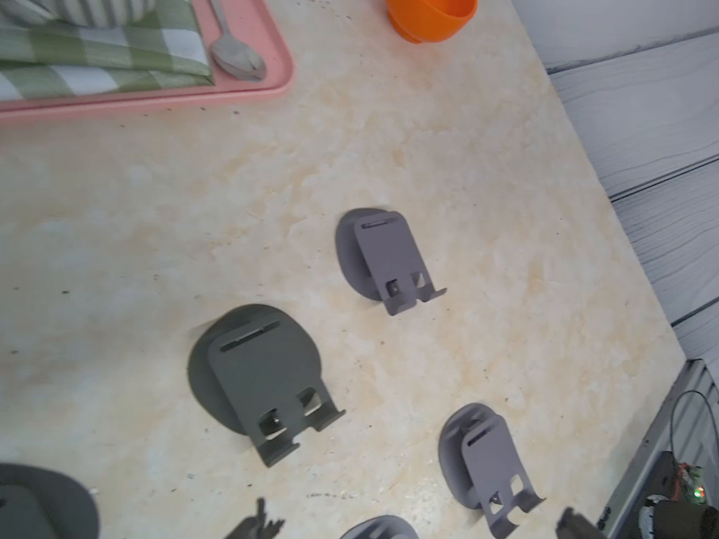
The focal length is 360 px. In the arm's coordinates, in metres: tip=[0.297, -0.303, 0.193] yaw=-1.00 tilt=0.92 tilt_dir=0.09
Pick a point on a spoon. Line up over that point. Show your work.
Spoon: pixel (236, 57)
Where the gripper would land: (266, 481)
Gap right in the image ≈ -0.060 m
Gap up in the image ≈ 0.294 m
Image right, in the arm's axes = (cos(yaw), sin(yaw)) = (cos(-1.00), sin(-1.00)) = (0.540, -0.841)
Image up, in the arm's axes = (-sin(yaw), cos(yaw)) = (0.841, 0.540)
Move = gap right × image right + gap up × image up = -0.060 × (0.540, -0.841) + 0.294 × (0.841, 0.540) = (0.215, 0.209) m
Goal = tip + move = (0.297, -0.303) + (0.215, 0.209) = (0.512, -0.094) m
Distance to move = √(0.215² + 0.209²) = 0.300 m
Lined up before moving (within 0.02 m)? 0.300 ≥ 0.02, so no
